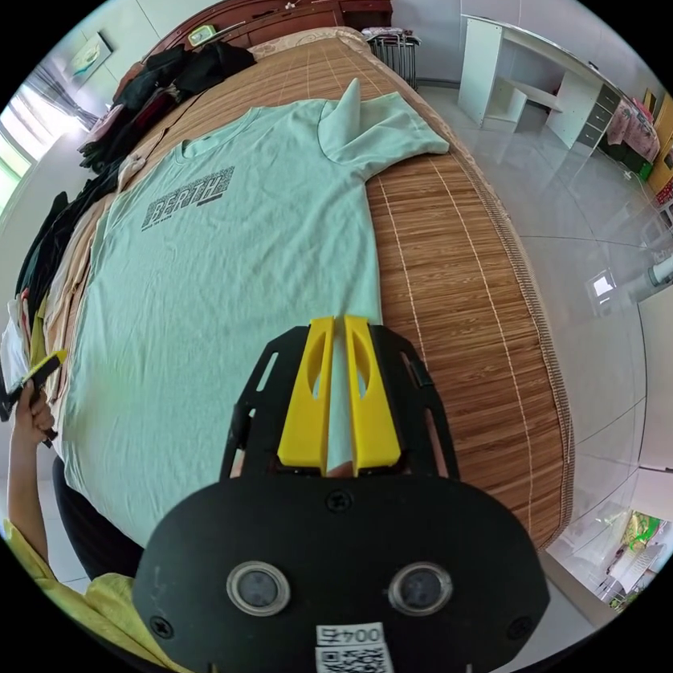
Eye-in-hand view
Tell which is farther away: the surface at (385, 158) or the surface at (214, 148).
the surface at (214, 148)
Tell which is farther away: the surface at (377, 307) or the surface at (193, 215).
the surface at (193, 215)
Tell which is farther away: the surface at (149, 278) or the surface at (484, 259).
the surface at (149, 278)
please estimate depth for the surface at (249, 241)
23.3cm
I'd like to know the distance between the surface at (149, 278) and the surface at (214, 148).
30.1cm
